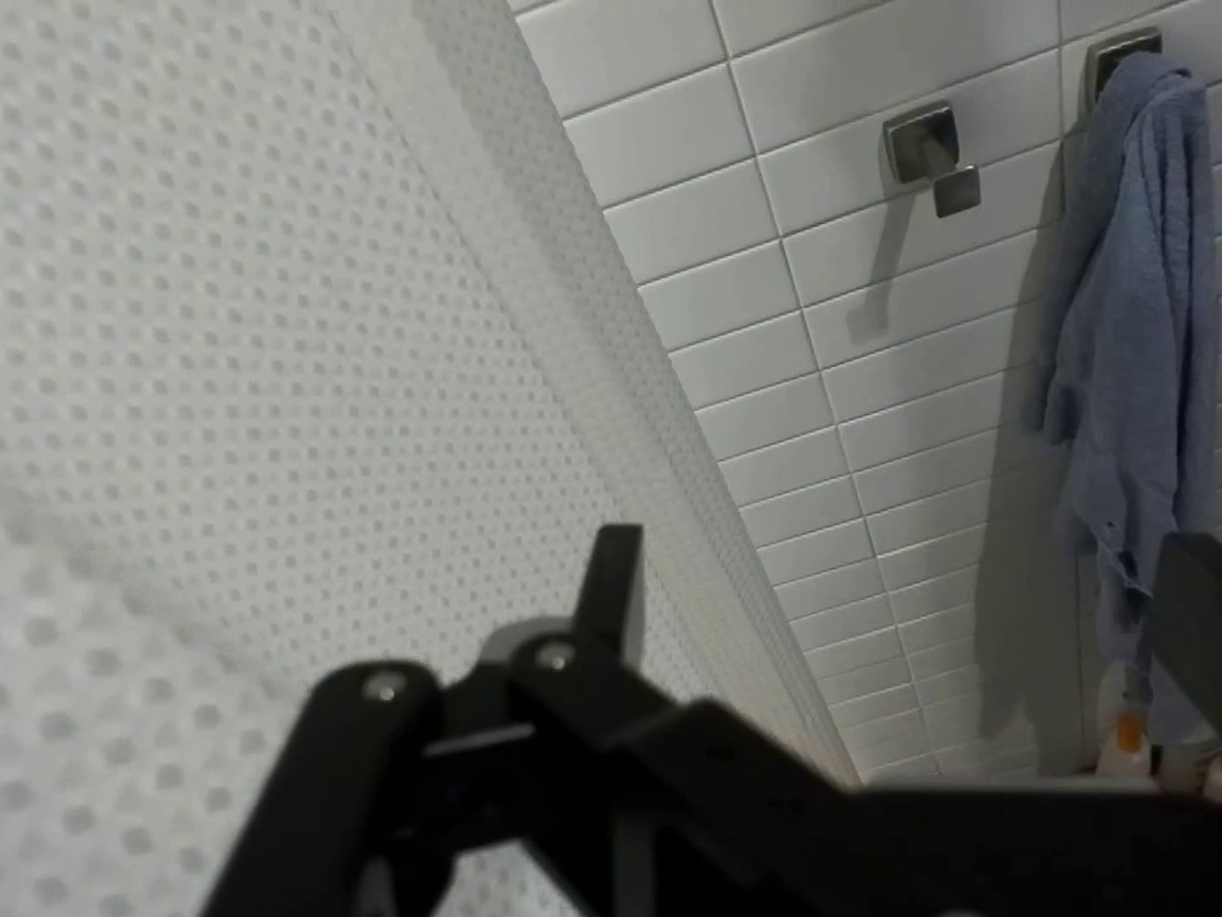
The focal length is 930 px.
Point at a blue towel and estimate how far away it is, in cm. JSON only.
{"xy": [1146, 292], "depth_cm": 73.0}
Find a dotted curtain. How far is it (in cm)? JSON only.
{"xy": [357, 381], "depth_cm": 29.7}
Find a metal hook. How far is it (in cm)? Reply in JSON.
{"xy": [929, 148], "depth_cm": 71.8}
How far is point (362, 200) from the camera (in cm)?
28.6
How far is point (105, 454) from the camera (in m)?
0.236
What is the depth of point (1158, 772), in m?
1.590
